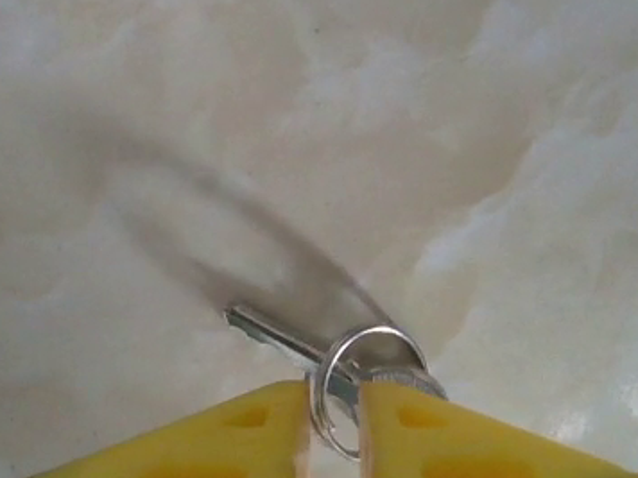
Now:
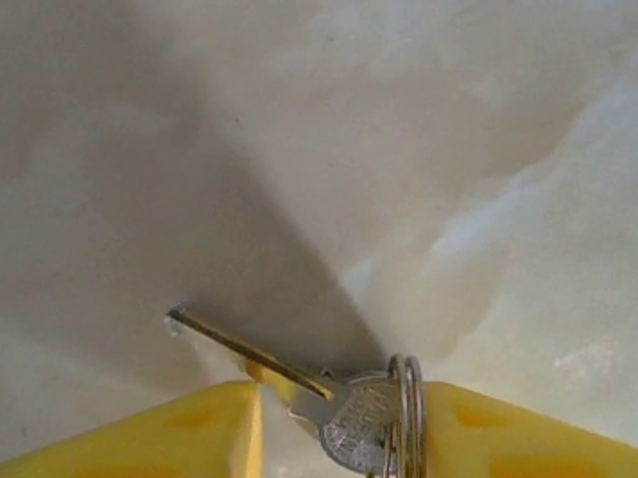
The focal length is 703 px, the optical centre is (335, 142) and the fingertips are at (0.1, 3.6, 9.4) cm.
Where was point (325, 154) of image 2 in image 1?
[322, 195]
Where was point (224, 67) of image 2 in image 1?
[238, 131]
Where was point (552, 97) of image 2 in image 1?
[503, 138]
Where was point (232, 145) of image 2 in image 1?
[248, 193]
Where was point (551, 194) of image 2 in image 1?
[509, 217]
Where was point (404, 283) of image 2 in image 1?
[396, 295]
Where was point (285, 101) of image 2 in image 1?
[287, 155]
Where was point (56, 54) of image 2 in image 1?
[108, 129]
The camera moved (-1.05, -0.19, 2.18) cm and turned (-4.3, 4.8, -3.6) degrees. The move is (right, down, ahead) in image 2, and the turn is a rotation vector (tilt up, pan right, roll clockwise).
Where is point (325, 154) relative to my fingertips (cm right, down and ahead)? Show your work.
Same point in image 1: (322, 195)
Lens distortion: small
Corrected for the turn = (322, 195) rotated by (4.3, -4.8, 3.6) degrees = (261, 140)
Shift in x = 261 - 325 = -64 px
Pixels from centre = 261 - 335 = -74 px
Depth = (focal length * move right - pixels from centre * move ahead) / shift = (703 * (-1.05) - (-74) * 2.18) / (-64) = (-738.15 - (-161.32)) / (-64) = -576.83 / (-64) = 9.0 cm
Right of the camera = (x - centre x) * depth / focal length = (325 - 335) * 9.0 / 703 = -0.1 cm
Down from the camera = (y - centre y) * depth / focal length = (154 - 142) * 9.0 / 703 = 0.2 cm
Offset = (right, down, depth) - fingertips = (-0.1, 0.2, 9.0) - (0.1, 3.6, 9.4) = (-0.2, -3.4, -0.4) cm
Would the fingertips close on that exact spot? no
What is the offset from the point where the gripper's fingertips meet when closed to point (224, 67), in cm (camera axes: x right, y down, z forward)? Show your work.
Same point in image 1: (238, 131)
Lens distortion: small
Corrected for the turn = (238, 131) rotated by (4.3, -4.8, 3.6) degrees = (179, 69)
Shift in x = 179 - 224 = -45 px
Pixels from centre = 179 - 335 = -156 px
Depth = (focal length * move right - pixels from centre * move ahead) / shift = (703 * (-1.05) - (-156) * 2.18) / (-45) = (-738.15 - (-340.08)) / (-45) = -398.07 / (-45) = 8.8 cm
Right of the camera = (x - centre x) * depth / focal length = (224 - 335) * 8.8 / 703 = -1.4 cm
Down from the camera = (y - centre y) * depth / focal length = (67 - 142) * 8.8 / 703 = -0.9 cm
Offset = (right, down, depth) - fingertips = (-1.4, -0.9, 8.8) - (0.1, 3.6, 9.4) = (-1.5, -4.5, -0.6) cm
Would the fingertips close on that exact spot? no
